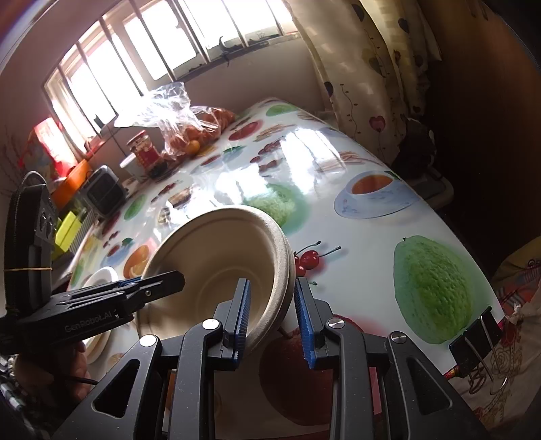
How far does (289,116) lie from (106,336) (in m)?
0.512

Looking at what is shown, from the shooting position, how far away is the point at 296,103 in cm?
66.0

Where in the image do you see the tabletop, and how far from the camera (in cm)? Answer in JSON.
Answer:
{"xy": [355, 216], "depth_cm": 18.3}

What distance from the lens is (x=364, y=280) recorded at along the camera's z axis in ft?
0.470

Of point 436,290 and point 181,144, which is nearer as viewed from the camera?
point 436,290

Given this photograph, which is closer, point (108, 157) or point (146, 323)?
point (146, 323)

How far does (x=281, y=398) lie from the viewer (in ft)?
0.361

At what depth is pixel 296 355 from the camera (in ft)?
0.423

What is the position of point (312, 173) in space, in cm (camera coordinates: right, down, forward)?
(5.3, -7.1, 25.0)

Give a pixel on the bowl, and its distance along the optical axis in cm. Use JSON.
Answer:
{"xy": [216, 270], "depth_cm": 17.8}

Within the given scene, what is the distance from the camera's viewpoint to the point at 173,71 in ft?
1.769

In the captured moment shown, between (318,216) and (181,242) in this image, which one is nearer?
(181,242)

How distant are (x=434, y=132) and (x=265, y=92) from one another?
688 mm

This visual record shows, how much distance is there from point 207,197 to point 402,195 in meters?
0.272

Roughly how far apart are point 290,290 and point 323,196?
136mm

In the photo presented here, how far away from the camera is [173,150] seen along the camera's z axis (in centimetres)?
48.9

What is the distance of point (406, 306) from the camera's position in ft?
0.383

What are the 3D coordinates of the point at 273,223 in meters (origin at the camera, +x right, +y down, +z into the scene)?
(0.002, -0.004, 0.135)

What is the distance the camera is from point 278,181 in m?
0.268

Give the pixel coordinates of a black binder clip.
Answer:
(473,338)
